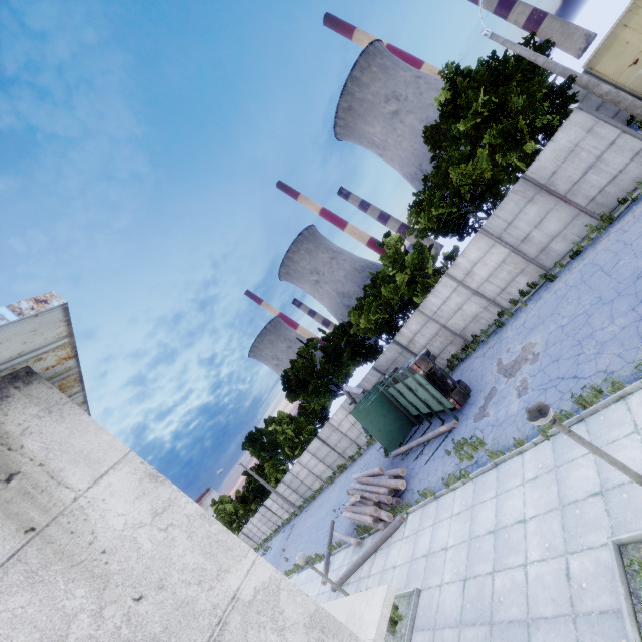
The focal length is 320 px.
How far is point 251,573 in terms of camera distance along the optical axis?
2516 mm

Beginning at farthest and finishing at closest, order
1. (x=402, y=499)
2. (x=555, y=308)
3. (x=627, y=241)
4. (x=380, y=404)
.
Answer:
1. (x=380, y=404)
2. (x=402, y=499)
3. (x=555, y=308)
4. (x=627, y=241)

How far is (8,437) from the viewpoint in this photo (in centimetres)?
254

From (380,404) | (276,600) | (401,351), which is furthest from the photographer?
(401,351)

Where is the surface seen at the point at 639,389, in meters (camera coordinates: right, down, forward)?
(6.93, 1.49, 6.98)

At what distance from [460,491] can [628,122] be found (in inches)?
844

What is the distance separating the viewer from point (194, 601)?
2.29m

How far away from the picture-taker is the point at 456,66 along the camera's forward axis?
778 inches

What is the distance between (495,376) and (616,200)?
28.2 ft

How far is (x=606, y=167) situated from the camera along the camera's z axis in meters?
12.7

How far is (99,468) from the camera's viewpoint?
8.59ft

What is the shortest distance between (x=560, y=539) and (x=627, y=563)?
1.39 meters

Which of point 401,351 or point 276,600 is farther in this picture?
point 401,351

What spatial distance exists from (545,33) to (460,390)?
100328mm

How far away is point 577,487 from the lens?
6.90 m

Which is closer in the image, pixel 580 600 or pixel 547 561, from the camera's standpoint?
pixel 580 600

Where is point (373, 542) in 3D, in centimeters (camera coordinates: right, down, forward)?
(222, 932, 1352)

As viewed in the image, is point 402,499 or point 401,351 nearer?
point 402,499

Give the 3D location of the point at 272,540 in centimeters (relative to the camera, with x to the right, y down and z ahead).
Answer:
(-659, 2968, 4347)

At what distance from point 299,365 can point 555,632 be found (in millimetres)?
24710

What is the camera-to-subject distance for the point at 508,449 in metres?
9.41

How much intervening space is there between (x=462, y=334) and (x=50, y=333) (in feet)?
62.8

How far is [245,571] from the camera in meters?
2.51
